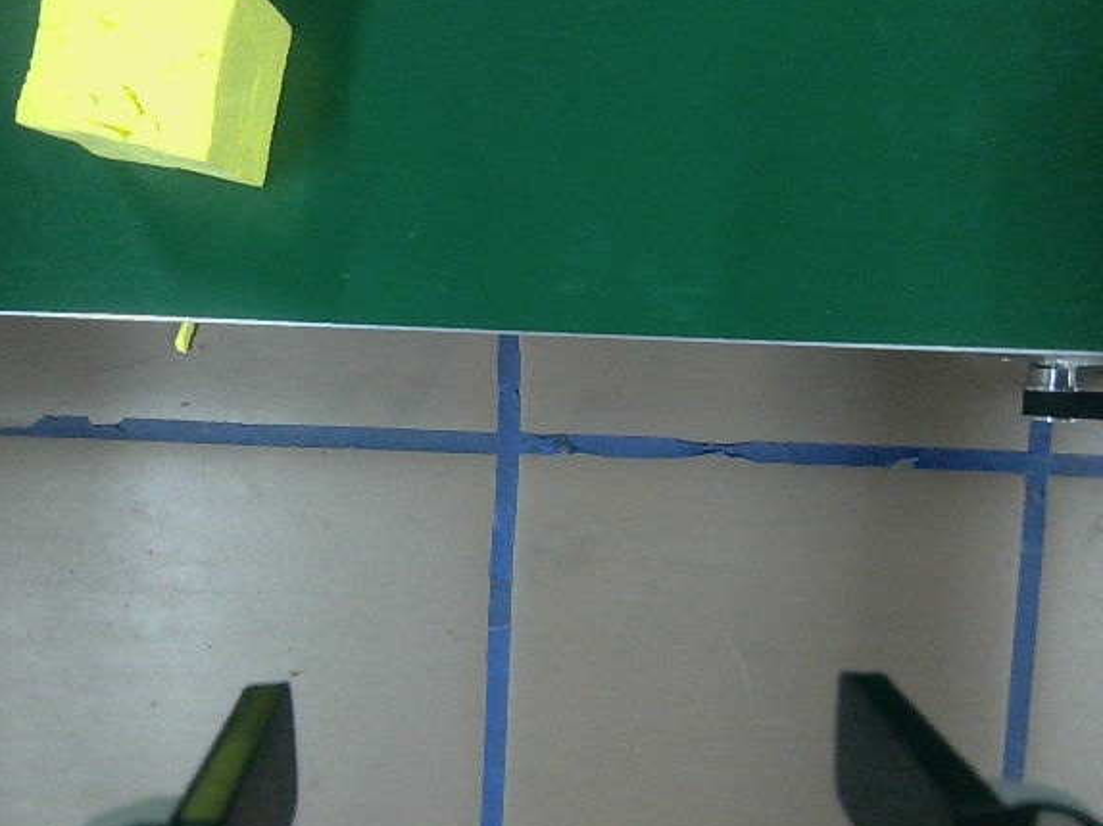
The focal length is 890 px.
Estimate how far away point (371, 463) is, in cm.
40.7
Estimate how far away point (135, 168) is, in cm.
32.9
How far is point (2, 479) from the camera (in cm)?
41.1
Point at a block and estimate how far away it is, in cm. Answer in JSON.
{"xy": [156, 58], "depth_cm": 27.0}
